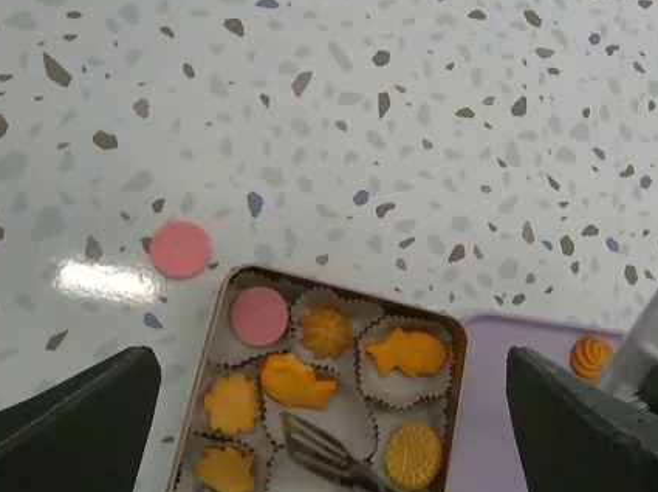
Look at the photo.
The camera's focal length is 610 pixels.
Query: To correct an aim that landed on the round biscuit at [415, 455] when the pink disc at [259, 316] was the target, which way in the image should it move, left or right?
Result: Left
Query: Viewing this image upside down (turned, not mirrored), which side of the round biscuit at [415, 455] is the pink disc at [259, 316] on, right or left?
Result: Right
